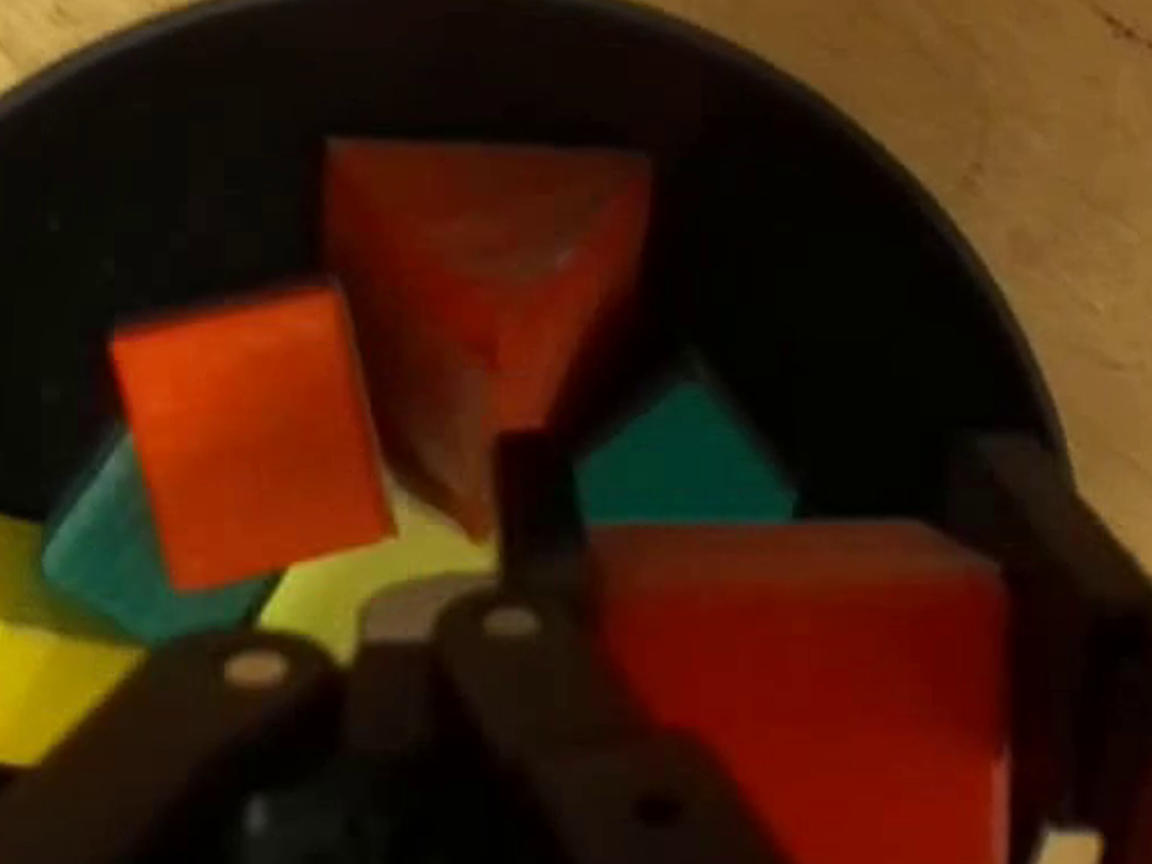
Width of one of the blocks please. Answer in centimeters. Answer: roughly 2.9 cm
When you look at this picture and think about how far things are from the camera, which would you say is nearer, the blocks or the held red block? Answer: the held red block
